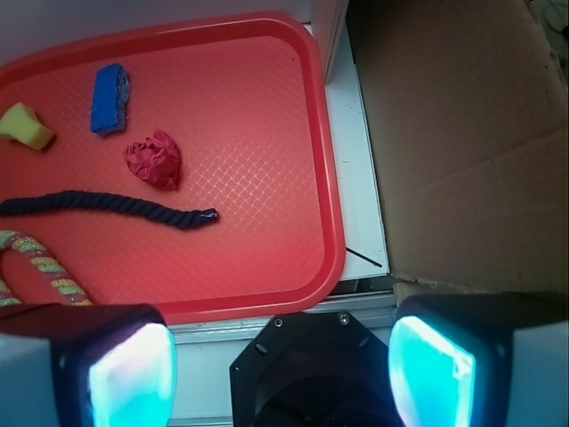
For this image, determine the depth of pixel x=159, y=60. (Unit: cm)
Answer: About 30.5 centimetres.
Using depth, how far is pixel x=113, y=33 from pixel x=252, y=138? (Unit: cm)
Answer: 19.3 centimetres
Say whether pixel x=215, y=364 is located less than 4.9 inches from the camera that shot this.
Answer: No.
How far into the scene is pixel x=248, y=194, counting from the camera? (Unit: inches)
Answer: 11.3 inches or so.
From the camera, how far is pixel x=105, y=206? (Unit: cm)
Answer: I'd estimate 27.9 centimetres.
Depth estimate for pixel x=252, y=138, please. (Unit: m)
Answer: 0.293 metres from the camera.
